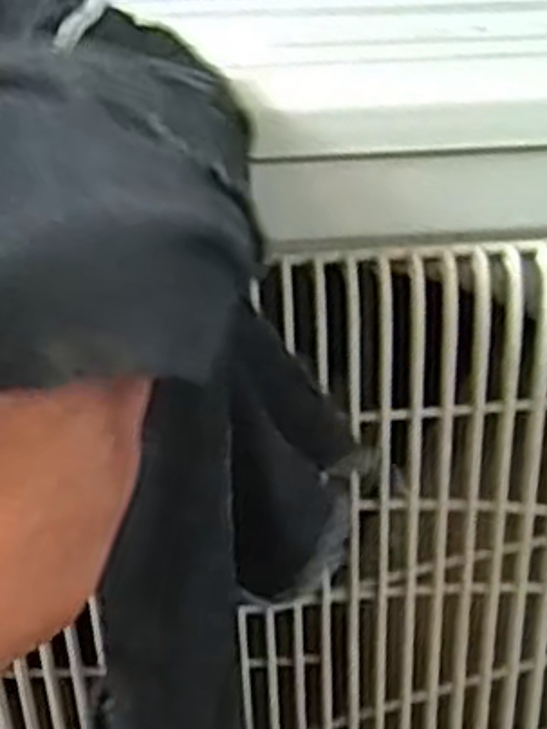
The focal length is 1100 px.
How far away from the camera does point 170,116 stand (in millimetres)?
316

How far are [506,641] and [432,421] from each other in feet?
0.358

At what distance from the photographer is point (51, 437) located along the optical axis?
0.939 feet

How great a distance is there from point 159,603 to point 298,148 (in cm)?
15.3

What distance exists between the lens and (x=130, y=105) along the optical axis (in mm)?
313

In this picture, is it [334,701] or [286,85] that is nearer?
[286,85]

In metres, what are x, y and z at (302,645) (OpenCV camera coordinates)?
(0.011, 0.111, 0.427)

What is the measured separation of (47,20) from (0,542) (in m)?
0.153

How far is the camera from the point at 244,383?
354mm

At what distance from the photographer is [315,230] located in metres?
0.372

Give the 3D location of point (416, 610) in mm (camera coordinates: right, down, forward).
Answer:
(56, 96, 421)

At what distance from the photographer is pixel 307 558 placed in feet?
1.216

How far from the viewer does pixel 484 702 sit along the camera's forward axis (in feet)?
1.465

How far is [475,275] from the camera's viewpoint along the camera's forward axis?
14.91 inches

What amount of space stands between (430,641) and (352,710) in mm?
46

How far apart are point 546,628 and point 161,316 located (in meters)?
0.231

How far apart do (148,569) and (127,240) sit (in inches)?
4.76

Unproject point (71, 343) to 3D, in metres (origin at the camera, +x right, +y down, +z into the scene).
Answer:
(-0.051, -0.005, 0.281)

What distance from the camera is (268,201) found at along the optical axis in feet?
1.201
